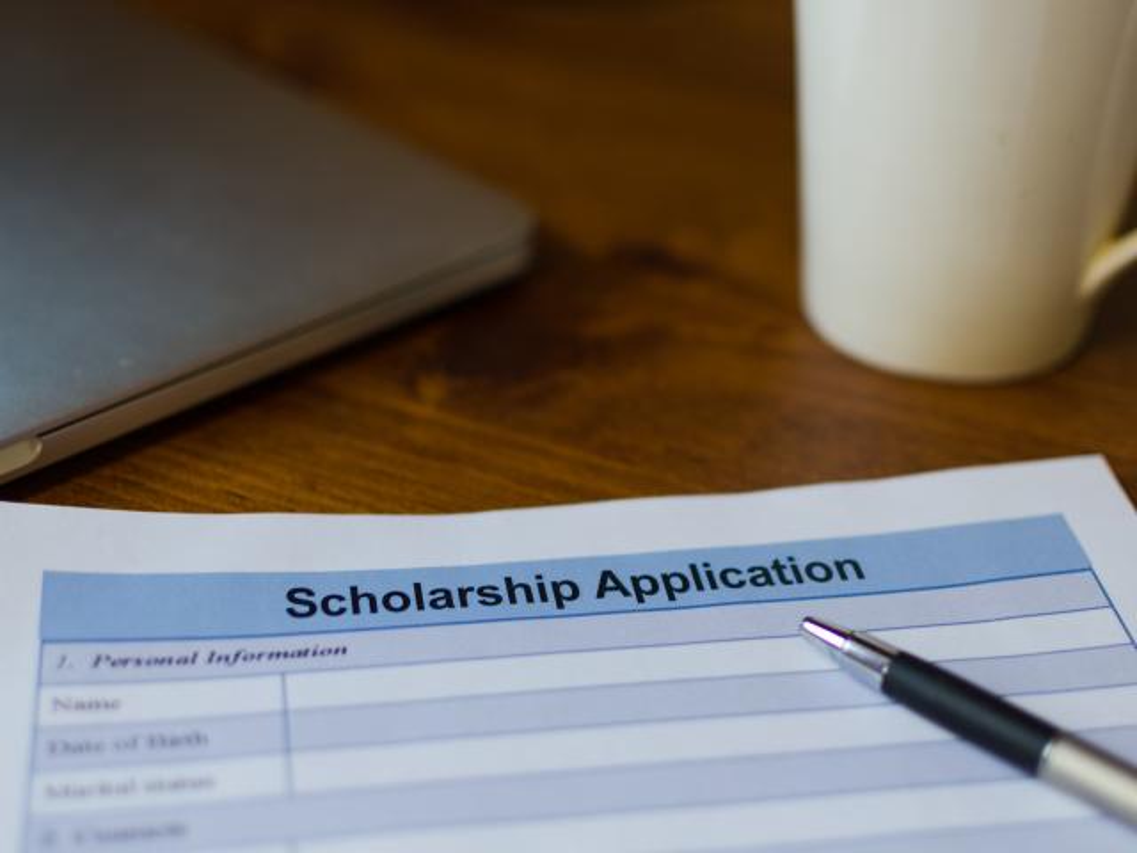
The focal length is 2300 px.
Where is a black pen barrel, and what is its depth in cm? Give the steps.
Position in the image: (969, 711)
Endpoints: (889, 669), (1045, 752)
Size in pixels = sqrt((1045 - 889)^2 + (752 - 669)^2) = 177 px
Real size: about 2.8 cm
Distance = focal length * real size / size in pixels = 2300 * 2.8 / 177 = 36.4 cm
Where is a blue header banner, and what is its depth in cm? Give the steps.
Position in the image: (546, 587)
Endpoints: (41, 615), (1079, 551)
Size in pixels = sqrt((1079 - 41)^2 + (615 - 551)^2) = 1040 px
Real size: about 17.6 cm
Distance = focal length * real size / size in pixels = 2300 * 17.6 / 1040 = 38.9 cm
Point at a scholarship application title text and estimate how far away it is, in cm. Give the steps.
Position in the image: (574, 589)
Endpoints: (286, 605), (862, 573)
Size in pixels = sqrt((862 - 286)^2 + (605 - 573)^2) = 577 px
Real size: about 9.8 cm
Distance = focal length * real size / size in pixels = 2300 * 9.8 / 577 = 39.1 cm
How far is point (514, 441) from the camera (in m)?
0.433
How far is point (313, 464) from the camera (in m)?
0.422
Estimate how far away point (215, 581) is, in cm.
38.6
